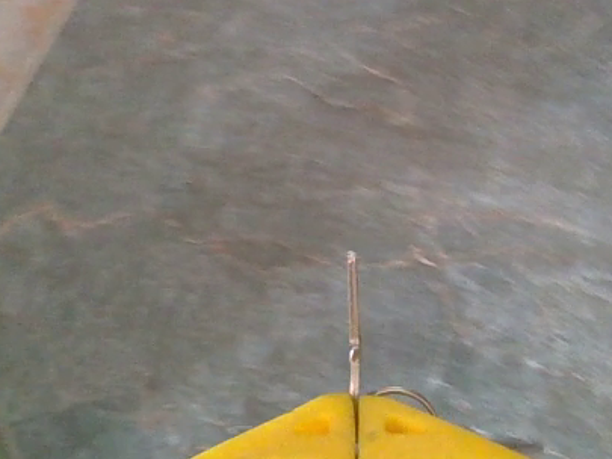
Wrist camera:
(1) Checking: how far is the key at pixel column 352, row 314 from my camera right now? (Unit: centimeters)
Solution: Maybe 25.7 cm.
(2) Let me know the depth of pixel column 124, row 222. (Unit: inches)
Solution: 15.4 in or so.
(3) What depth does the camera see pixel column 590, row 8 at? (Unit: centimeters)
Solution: 22.8 cm, roughly.
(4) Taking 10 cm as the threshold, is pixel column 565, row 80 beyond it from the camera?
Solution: Yes.
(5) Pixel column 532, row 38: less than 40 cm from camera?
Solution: Yes.
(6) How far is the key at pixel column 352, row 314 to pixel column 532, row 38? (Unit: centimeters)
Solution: Just about 14.2 cm.
